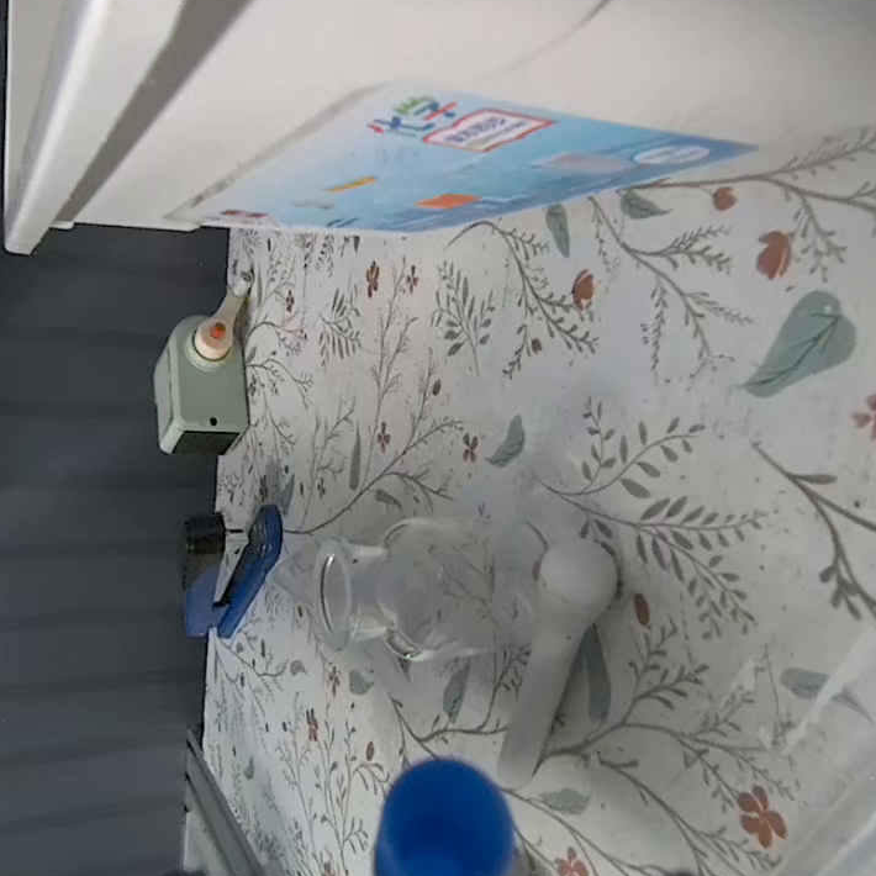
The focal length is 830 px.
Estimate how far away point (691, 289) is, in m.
0.242
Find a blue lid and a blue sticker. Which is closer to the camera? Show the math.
Blue lid: pixel (443, 838), depth ≈ 9.0 cm
Blue sticker: pixel (460, 153), depth ≈ 20.2 cm
Compare the depths: 9.0 < 20.2
Closer to the camera: blue lid
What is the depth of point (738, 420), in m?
0.226
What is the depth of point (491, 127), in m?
0.178
